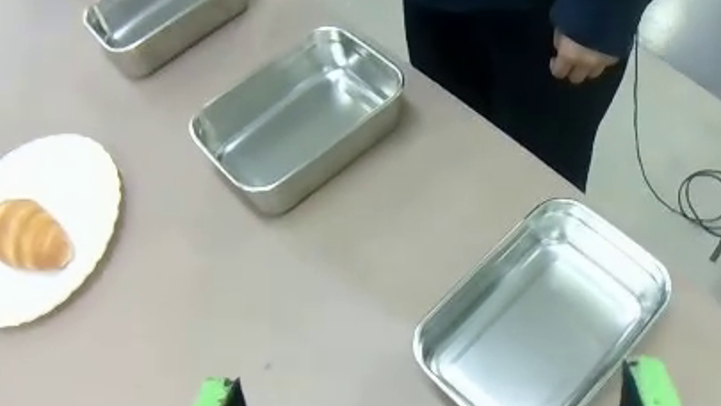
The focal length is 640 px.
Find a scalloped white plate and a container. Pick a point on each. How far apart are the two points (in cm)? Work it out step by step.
Scalloped white plate: pixel (66, 171), depth ~ 60.8 cm
Container: pixel (533, 332), depth ~ 50.6 cm
Offset in the image plane ~ 48.4 cm
Depth offset = 60.8 - 50.6 = 10.2 cm
Total distance = sqrt(offset in the image plane**2 + depth offset**2) = sqrt(48.4**2 + 10.2**2) = 49.5 cm
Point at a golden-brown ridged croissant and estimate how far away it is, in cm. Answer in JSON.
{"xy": [18, 232], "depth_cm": 53.6}
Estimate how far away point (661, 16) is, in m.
1.923
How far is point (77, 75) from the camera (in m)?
0.688
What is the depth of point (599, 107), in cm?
100.1
